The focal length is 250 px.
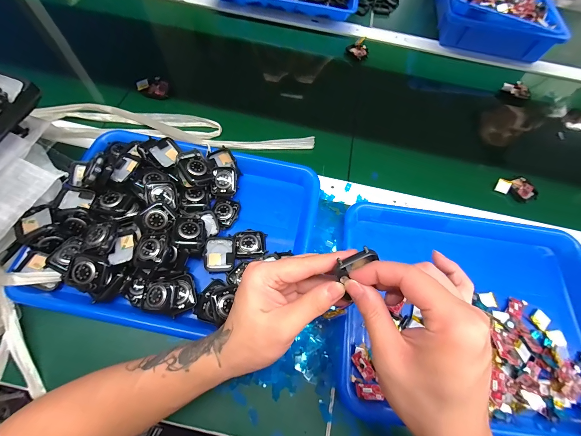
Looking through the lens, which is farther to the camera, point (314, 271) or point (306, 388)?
point (306, 388)

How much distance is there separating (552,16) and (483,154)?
3.160 feet

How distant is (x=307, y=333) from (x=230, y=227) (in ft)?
0.555

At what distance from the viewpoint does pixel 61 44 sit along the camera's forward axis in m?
0.752

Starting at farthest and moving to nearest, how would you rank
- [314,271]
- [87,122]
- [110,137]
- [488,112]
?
[488,112]
[87,122]
[110,137]
[314,271]

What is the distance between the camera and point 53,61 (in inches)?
29.82

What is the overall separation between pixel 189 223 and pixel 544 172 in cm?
149.9

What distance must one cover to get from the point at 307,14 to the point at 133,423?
736 millimetres

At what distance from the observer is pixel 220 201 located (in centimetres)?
35.8

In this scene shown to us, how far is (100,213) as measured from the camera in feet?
1.062

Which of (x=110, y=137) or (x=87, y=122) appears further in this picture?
(x=87, y=122)

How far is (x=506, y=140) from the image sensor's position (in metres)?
1.057

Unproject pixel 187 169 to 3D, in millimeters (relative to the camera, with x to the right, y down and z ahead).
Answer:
(-136, -64, 333)

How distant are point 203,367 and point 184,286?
0.384ft

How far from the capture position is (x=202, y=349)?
20.9 centimetres

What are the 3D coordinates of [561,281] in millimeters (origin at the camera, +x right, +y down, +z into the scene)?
(377, 88, 351)

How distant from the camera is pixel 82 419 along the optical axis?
0.202 m

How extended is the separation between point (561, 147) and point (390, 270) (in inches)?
56.77

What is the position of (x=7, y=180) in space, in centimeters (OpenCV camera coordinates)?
(-30.4, -4.1, 27.2)

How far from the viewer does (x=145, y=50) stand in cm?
123.2

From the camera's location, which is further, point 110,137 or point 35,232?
point 110,137

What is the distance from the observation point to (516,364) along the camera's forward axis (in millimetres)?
288

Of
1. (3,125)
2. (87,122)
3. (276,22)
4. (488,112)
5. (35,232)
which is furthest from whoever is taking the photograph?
(488,112)
